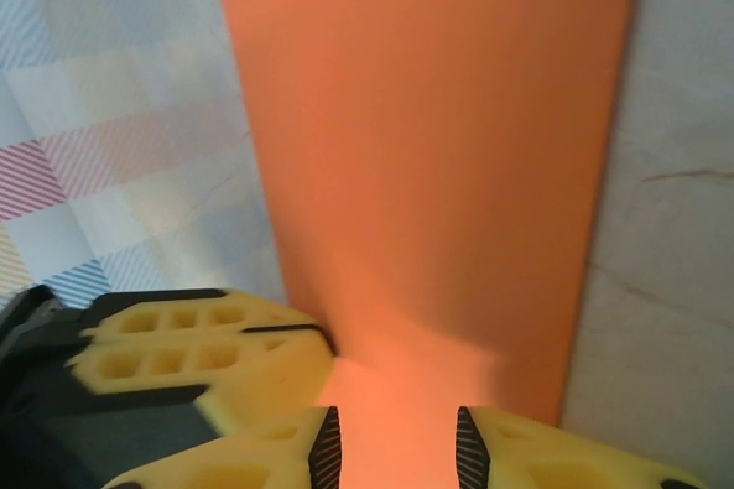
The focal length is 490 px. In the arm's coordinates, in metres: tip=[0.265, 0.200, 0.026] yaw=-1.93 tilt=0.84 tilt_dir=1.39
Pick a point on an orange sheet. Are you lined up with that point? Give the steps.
Orange sheet: at (430, 87)
Spot straight below the gripper: (460, 380)
Gap right in the picture ~ -0.010 m
Gap up in the picture ~ 0.059 m
Picture right, in the arm's axes = (cos(yaw), sin(yaw)) = (cos(-1.93), sin(-1.93)) = (-0.352, -0.936)
Picture up, in the arm's axes = (-sin(yaw), cos(yaw)) = (0.936, -0.352)
Move = gap right * picture right + gap up * picture up = -0.010 * (-0.352, -0.936) + 0.059 * (0.936, -0.352) = (0.059, -0.011) m
Goal = tip + move = (0.265, 0.200) + (0.059, -0.011) = (0.324, 0.189) m
Length of the move = sqrt(0.059**2 + (-0.011)**2) = 0.060 m
Lined up (within 0.02 m)? 0.060 >= 0.02, so no
